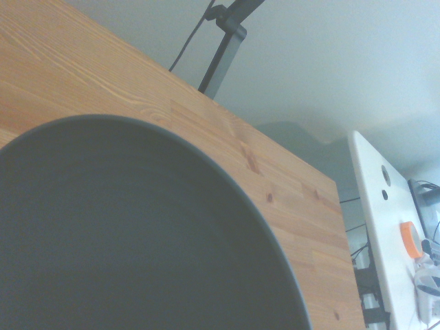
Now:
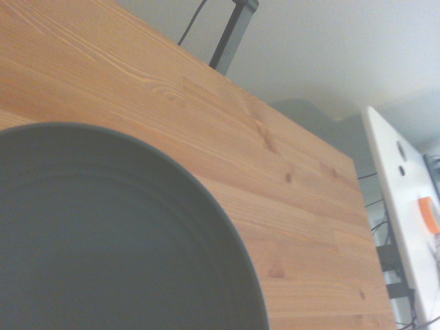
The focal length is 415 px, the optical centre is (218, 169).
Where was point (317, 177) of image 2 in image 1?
[299, 198]
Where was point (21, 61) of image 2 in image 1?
[17, 83]
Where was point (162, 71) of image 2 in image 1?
[151, 94]
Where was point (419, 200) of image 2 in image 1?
[401, 224]
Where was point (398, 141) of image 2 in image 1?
[383, 166]
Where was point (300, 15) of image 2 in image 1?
[290, 42]
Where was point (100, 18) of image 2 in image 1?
[94, 44]
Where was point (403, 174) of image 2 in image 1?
[386, 198]
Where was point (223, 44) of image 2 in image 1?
[213, 69]
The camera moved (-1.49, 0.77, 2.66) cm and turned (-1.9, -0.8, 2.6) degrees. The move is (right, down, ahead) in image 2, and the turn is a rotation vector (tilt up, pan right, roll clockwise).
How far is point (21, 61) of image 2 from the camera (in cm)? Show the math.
Match in image 1: (17, 83)
Lens distortion: small
Without the rotation = (17, 83) rotated by (1.9, 0.8, -2.6) degrees = (19, 78)
Parallax in y = 78 − 61 = 17 px
Pixels from centre = 78 − 169 = -91 px
Depth = (focal length × move down − pixels from centre × move ahead) / parallax = (415 × 0.77 − (-91) × 2.66) / 17 = (319.55 − (-242.06)) / 17 = 561.61 / 17 = 33.0 cm
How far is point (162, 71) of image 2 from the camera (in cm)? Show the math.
Match in image 1: (151, 94)
Lens distortion: small
Without the rotation = (151, 94) rotated by (1.9, 0.8, -2.6) degrees = (153, 83)
Parallax in y = 83 − 71 = 12 px
Pixels from centre = 83 − 169 = -86 px
Depth = (focal length × move down − pixels from centre × move ahead) / parallax = (415 × 0.77 − (-86) × 2.66) / 12 = (319.55 − (-228.76)) / 12 = 548.31 / 12 = 45.7 cm
